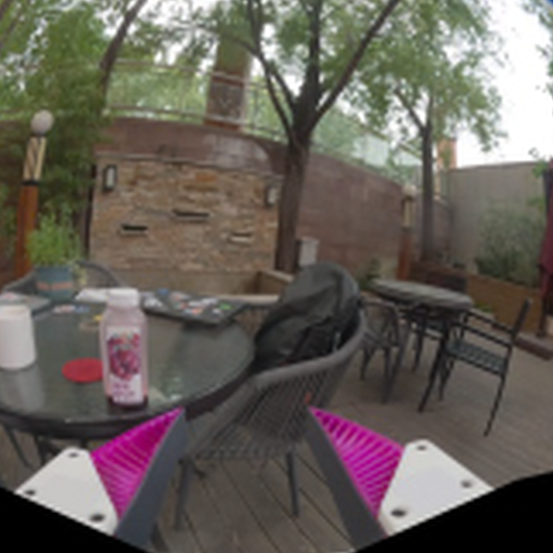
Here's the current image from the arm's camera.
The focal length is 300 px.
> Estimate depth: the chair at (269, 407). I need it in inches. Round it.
It's roughly 25 inches from the lens.
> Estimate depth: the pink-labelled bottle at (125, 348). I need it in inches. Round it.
It's roughly 13 inches from the lens.
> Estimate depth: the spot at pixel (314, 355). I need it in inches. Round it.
It's roughly 30 inches from the lens.
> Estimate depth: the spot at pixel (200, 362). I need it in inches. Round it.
It's roughly 21 inches from the lens.
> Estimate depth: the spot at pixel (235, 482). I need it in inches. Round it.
It's roughly 42 inches from the lens.
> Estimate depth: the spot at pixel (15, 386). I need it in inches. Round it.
It's roughly 12 inches from the lens.
